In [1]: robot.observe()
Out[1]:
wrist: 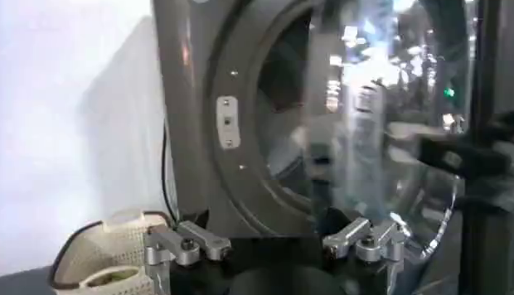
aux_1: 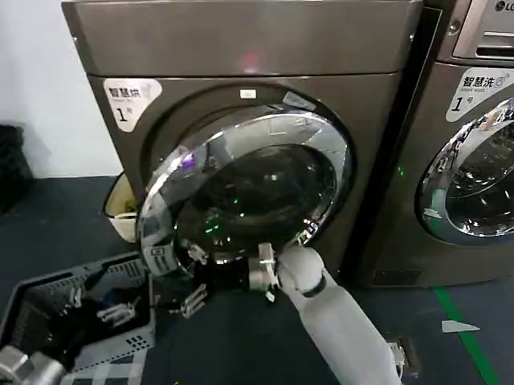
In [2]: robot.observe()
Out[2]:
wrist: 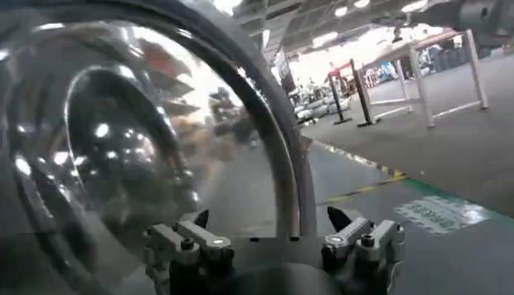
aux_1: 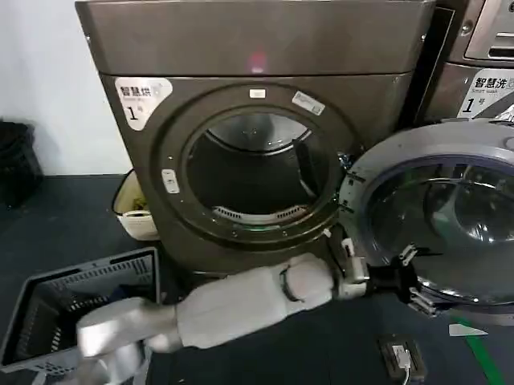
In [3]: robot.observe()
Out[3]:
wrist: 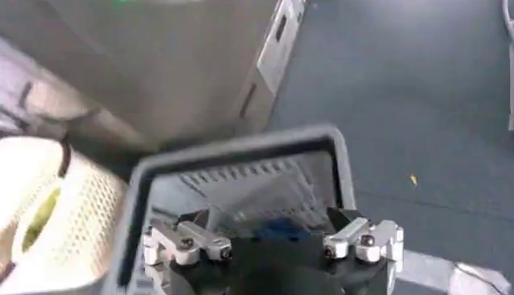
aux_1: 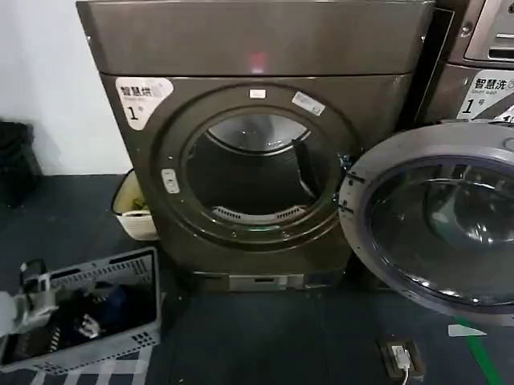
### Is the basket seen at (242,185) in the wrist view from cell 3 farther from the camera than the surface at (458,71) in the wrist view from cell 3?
No.

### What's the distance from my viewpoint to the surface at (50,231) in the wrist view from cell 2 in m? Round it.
0.29

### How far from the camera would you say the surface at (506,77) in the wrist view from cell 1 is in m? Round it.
0.60

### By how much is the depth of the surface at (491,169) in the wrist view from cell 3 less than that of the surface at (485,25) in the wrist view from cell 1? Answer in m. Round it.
0.19

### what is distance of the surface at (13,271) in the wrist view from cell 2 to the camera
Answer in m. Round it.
0.25

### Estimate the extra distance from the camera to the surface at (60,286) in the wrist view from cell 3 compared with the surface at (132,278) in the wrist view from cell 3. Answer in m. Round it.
0.16

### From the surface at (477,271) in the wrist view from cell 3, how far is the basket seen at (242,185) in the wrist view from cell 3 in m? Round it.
0.32

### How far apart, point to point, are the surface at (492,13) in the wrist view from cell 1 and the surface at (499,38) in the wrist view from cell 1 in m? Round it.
0.05

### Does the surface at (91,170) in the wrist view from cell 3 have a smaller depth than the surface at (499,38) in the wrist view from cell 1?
Yes.

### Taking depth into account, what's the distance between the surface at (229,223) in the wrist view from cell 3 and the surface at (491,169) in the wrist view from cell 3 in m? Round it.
0.41

